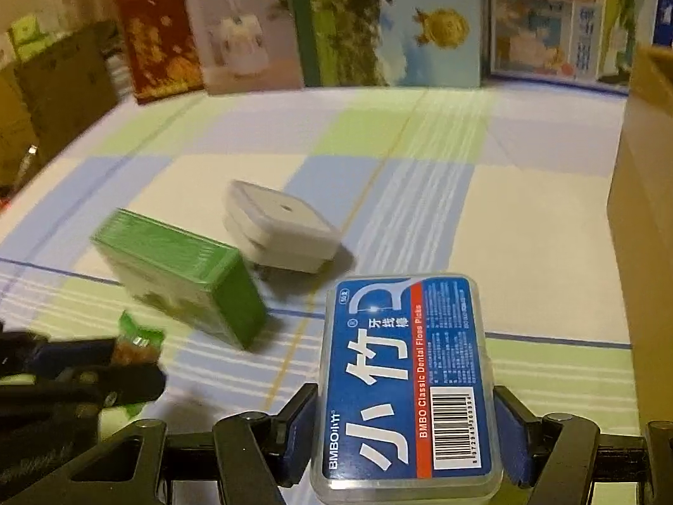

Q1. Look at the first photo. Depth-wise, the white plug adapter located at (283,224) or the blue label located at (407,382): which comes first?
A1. The blue label.

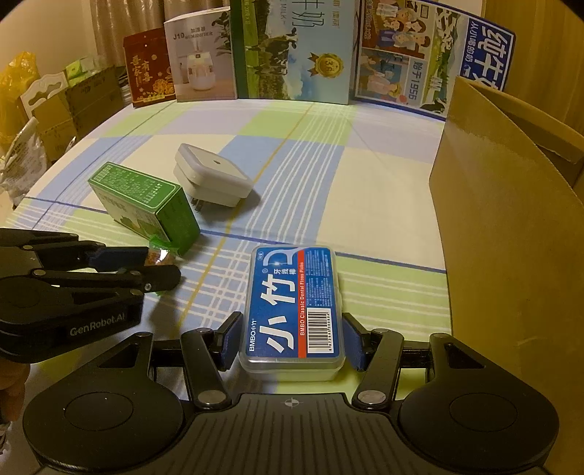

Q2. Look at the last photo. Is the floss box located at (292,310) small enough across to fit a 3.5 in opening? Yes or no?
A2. Yes.

